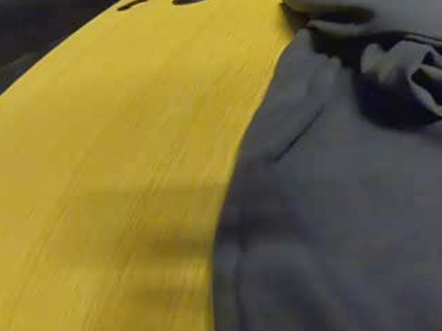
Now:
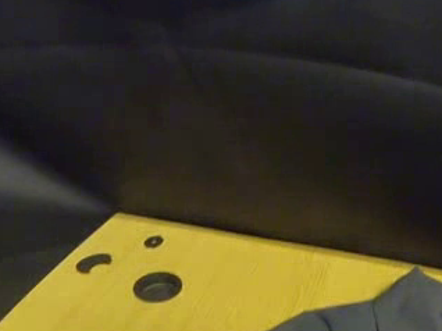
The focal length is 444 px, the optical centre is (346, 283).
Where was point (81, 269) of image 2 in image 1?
[127, 19]
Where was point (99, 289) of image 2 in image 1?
[147, 22]
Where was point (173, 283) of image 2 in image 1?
[212, 4]
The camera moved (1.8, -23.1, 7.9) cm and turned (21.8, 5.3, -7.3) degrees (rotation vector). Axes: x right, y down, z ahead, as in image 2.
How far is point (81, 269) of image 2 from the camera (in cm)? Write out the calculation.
In image 1: (127, 19)
Lens distortion: too large to triangulate
Depth ≈ 46.8 cm
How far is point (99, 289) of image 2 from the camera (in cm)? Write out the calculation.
In image 1: (147, 22)
Lens distortion: too large to triangulate
Depth ≈ 44.4 cm
